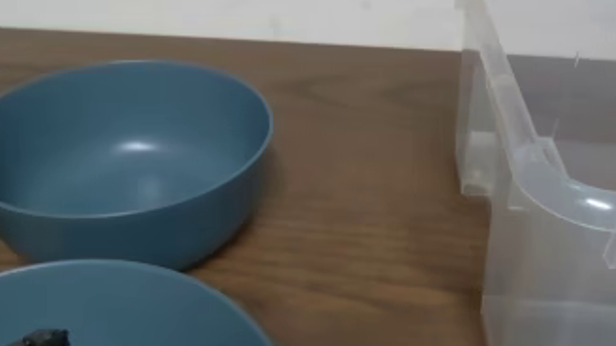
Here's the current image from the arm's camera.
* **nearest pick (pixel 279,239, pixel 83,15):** pixel 279,239
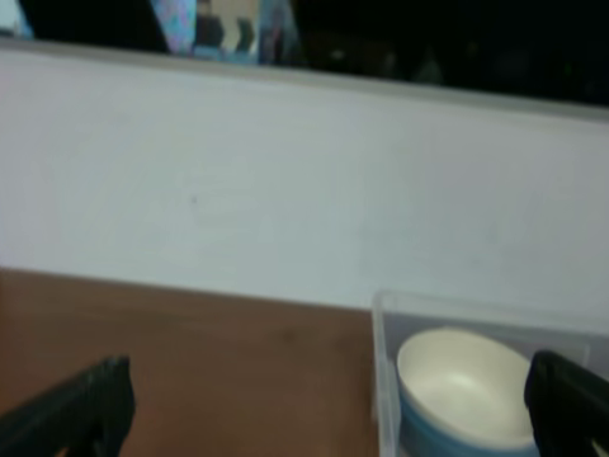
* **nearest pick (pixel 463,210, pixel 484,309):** pixel 484,309
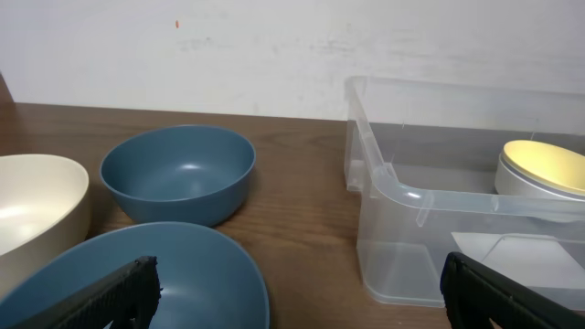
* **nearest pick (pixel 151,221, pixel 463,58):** pixel 151,221
